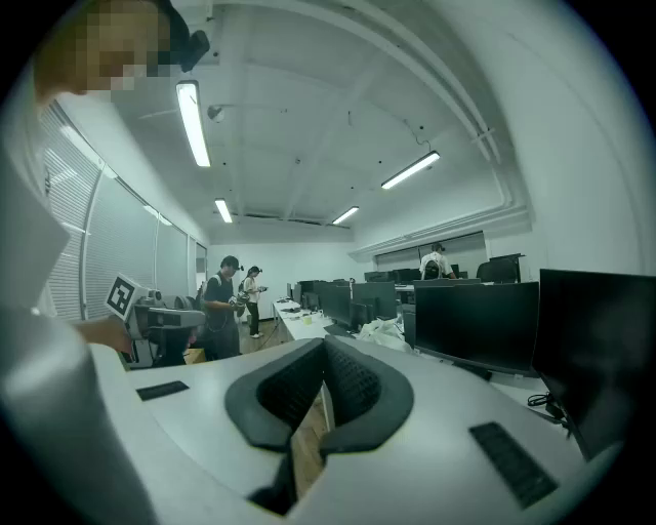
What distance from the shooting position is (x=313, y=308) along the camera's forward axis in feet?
8.39

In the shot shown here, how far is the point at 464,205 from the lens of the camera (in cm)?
230.7

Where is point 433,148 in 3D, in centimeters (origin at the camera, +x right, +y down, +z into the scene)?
(197.5, -209.1, 218.4)

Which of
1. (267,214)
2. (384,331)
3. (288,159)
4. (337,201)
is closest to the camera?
(384,331)

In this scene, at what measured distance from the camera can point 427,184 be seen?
116.71 inches

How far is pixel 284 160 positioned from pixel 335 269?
151.58 inches

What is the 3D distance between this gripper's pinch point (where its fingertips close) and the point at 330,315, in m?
1.53

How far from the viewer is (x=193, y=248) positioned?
281.4cm

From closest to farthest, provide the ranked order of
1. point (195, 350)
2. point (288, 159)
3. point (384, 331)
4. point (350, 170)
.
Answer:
point (384, 331) → point (195, 350) → point (288, 159) → point (350, 170)

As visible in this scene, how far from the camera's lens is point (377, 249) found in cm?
486.6

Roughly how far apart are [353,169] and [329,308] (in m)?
2.92

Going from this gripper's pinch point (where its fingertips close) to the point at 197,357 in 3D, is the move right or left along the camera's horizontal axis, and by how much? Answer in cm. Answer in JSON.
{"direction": "left", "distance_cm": 136.1}

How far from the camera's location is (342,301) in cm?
135.6

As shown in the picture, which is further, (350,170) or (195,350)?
(350,170)

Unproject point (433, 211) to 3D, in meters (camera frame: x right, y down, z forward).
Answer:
(2.347, -1.073, 2.970)

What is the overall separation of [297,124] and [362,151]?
1.26 meters

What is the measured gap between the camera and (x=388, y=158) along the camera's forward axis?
8.724ft

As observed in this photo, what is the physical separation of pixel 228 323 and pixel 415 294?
6.765 ft

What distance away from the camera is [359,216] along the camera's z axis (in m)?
5.45

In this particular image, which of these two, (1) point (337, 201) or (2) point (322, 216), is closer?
(1) point (337, 201)

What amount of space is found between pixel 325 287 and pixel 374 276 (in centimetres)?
336.6

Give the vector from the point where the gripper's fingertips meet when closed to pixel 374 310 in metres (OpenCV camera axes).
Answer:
(0.438, 0.404, 1.235)

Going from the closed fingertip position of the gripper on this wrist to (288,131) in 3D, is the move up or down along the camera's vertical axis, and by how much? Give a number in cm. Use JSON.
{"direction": "up", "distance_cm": 210.6}

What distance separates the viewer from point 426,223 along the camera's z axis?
3.15 meters

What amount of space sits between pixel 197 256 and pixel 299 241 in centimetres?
312.0

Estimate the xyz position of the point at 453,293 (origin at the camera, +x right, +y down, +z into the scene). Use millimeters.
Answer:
(528, 141, 536)
